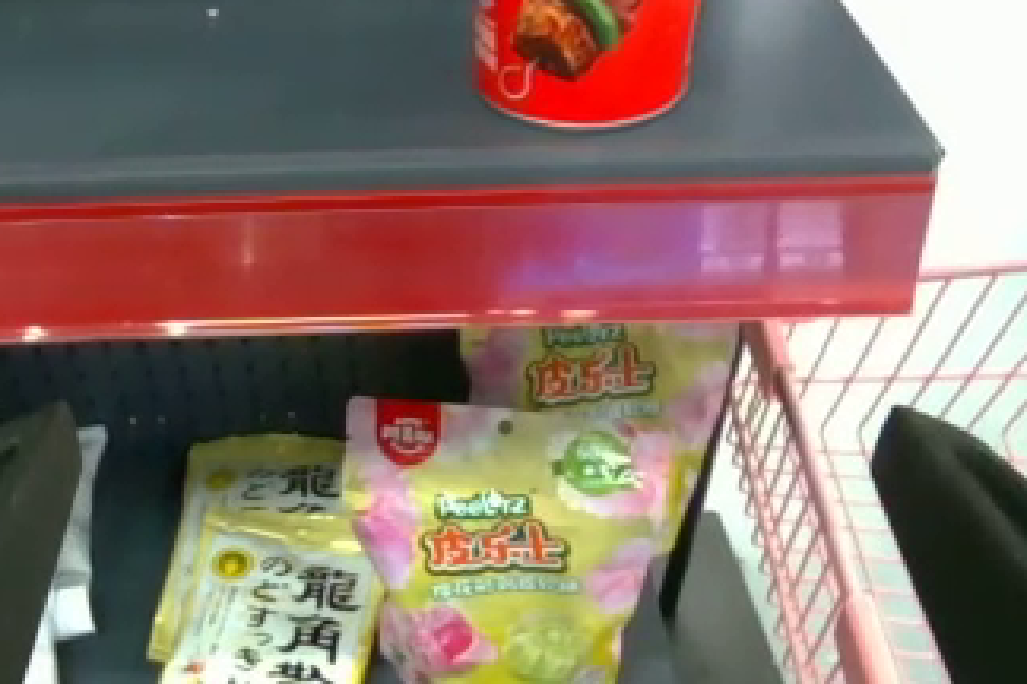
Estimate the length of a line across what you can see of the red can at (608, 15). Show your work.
True size ≈ 6.1 cm
Opposite edges: (477, 15), (695, 15)
Apparent size = 695 - 477 = 218 px
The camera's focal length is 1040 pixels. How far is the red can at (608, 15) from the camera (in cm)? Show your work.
Depth = focal length * true size / apparent size = 1040 * 6.1 / 218 = 29.1 cm
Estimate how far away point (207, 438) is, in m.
0.792
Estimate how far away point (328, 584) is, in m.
0.682
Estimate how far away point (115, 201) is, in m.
0.299
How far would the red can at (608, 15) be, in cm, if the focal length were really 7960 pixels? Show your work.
Depth = focal length * true size / apparent size = 7960 * 6.1 / 218 = 222.7 cm
